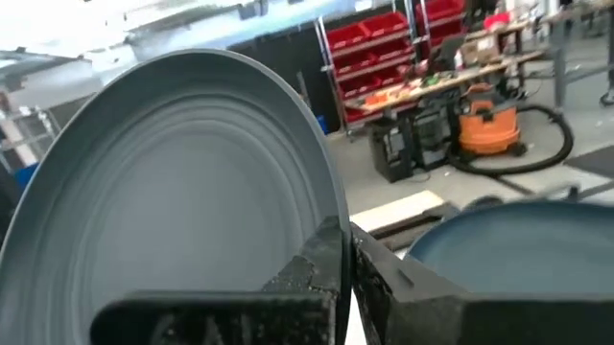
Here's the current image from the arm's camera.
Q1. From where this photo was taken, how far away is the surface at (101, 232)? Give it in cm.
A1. Estimated at 16.0 cm.

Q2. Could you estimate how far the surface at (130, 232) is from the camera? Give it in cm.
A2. It's roughly 15.4 cm from the lens.

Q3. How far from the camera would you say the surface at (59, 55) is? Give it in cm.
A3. Looks like 375.7 cm.

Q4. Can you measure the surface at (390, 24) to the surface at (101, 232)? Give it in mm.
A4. roughly 4412 mm

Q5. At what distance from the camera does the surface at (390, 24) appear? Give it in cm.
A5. Somewhere near 394.5 cm.

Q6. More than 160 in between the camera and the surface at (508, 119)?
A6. no

